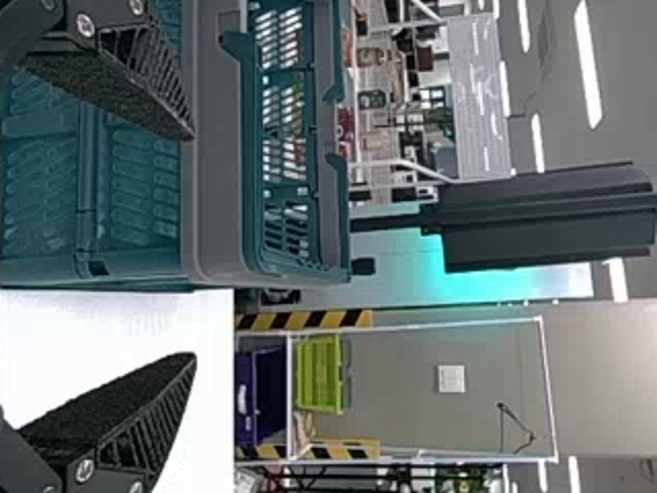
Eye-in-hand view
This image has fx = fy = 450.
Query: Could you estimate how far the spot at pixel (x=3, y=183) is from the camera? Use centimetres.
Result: 39.9 centimetres
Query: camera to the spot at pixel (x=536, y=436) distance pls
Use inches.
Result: 77.6 inches
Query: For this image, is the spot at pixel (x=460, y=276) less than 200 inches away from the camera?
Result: yes
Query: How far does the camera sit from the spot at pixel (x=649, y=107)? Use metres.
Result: 3.035 metres
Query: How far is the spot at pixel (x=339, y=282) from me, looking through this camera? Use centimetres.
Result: 57.7 centimetres
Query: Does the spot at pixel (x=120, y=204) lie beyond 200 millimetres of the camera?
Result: yes
